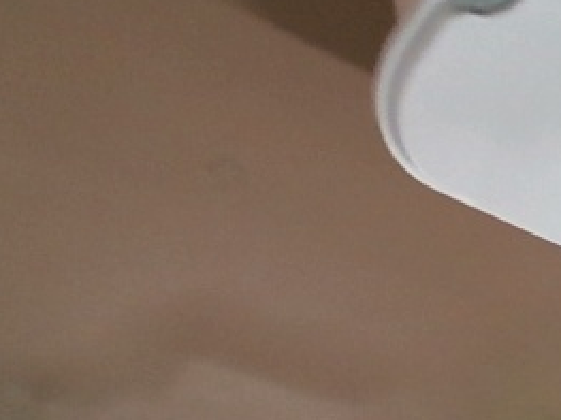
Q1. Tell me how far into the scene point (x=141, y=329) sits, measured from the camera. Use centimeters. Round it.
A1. ~67 cm

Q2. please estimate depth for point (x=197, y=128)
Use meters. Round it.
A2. ~0.54 m

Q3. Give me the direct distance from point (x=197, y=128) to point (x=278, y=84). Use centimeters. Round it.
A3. ~6 cm

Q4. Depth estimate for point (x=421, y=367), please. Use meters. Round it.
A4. ~0.72 m

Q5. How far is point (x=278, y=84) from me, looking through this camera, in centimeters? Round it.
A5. ~52 cm

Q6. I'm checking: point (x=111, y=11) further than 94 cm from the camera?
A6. no

